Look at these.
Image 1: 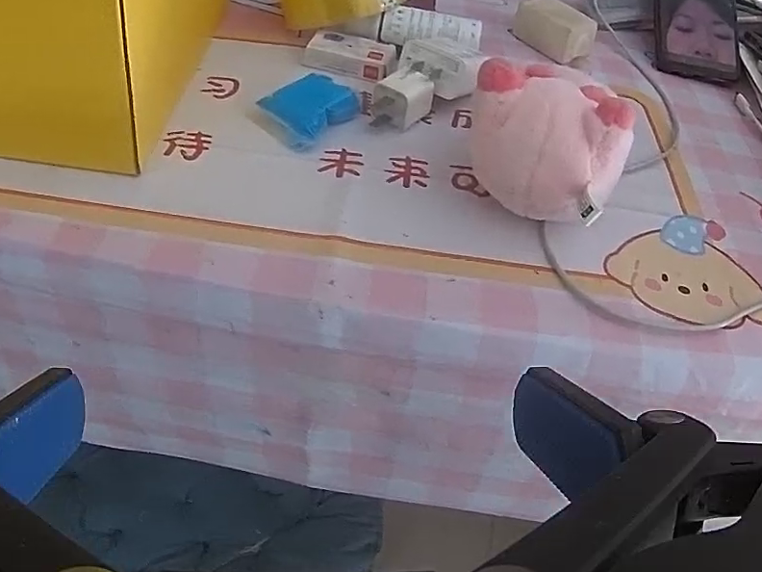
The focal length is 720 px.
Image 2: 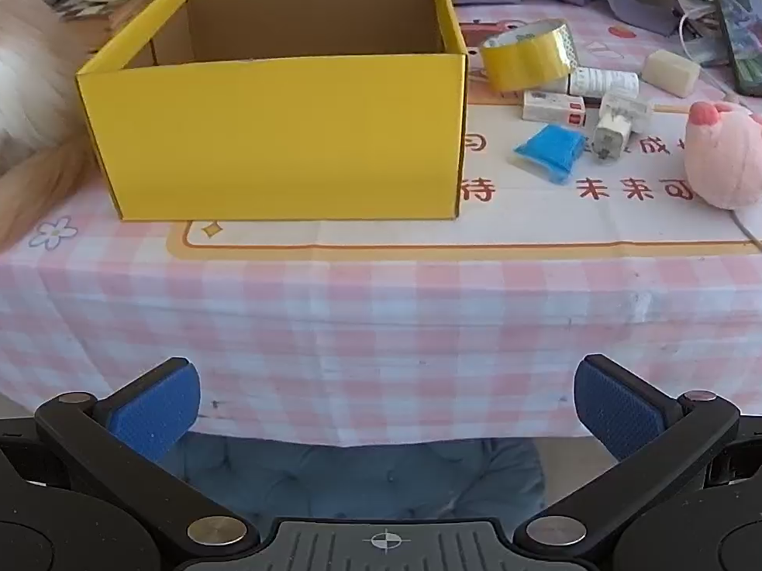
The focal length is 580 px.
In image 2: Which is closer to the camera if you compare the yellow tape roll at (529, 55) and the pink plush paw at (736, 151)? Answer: The pink plush paw
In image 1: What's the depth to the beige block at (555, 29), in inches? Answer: Roughly 19.6 inches
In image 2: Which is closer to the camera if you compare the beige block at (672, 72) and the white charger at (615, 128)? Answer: The white charger
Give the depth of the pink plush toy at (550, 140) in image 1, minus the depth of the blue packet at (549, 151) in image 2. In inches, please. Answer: -3.9 inches
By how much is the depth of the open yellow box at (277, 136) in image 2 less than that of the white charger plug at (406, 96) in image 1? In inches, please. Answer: 2.7 inches
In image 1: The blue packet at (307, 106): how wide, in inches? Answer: Roughly 1.8 inches
